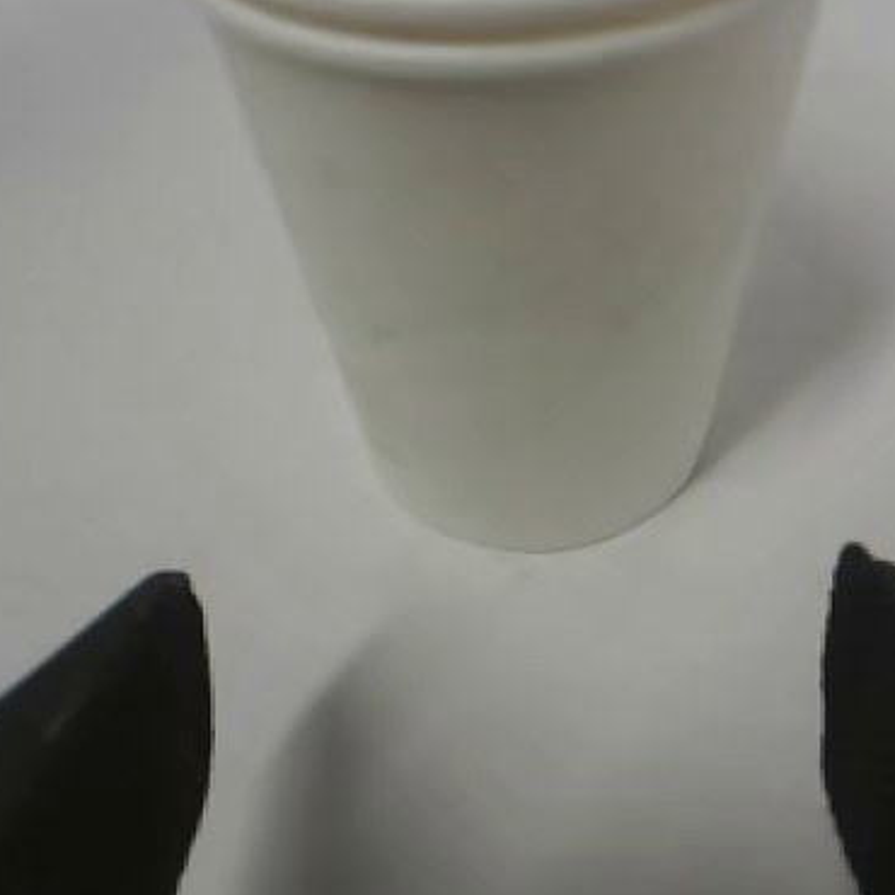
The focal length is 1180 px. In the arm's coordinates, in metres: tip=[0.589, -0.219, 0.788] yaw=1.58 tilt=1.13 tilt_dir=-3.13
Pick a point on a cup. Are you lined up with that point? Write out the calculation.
Cup: at (530, 320)
Going straight down, the gripper lands at: (518, 759)
Offset right in the image ≈ 0.002 m
Offset up in the image ≈ 0.029 m
Image right, in the arm's axes = (cos(yaw), sin(yaw)) = (cos(1.58), sin(1.58)) = (-0.009, 1.000)
Image up, in the arm's axes = (-sin(yaw), cos(yaw)) = (-1.000, -0.009)
Move = offset right × image right + offset up × image up = 0.002 × (-0.009, 1.000) + 0.029 × (-1.000, -0.009) = (-0.029, 0.002) m
New position = tip + move = (0.589, -0.219) + (-0.029, 0.002) = (0.560, -0.217) m
Distance to move = √((-0.029)² + 0.002²) = 0.029 m
Lined up (within 0.02 m)? 0.029 ≥ 0.02, so no
